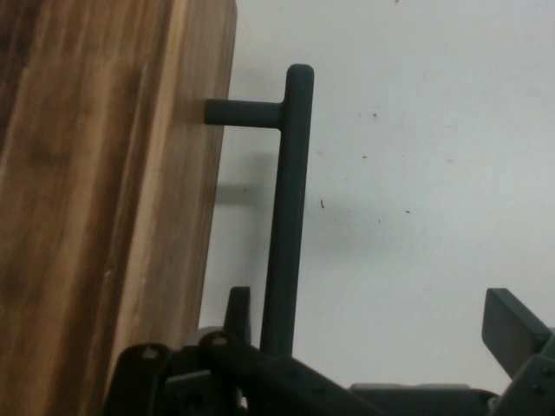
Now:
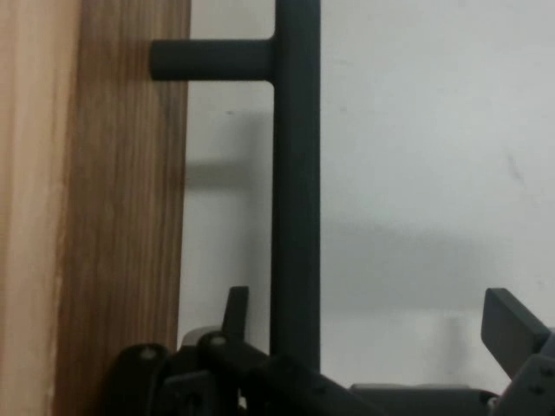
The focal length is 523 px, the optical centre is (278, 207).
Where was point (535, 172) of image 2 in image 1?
out of view
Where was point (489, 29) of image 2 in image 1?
out of view
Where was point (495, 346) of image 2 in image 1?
on the gripper
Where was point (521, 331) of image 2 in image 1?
on the gripper
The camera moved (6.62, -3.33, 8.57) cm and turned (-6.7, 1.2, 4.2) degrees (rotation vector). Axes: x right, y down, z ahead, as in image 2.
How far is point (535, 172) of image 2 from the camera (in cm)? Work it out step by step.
Match in image 1: out of view, so can't triangulate
Depth by eye ≈ 23.1 cm
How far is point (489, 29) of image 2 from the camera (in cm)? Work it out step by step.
Match in image 1: out of view, so can't triangulate
Depth by eye ≈ 24.2 cm
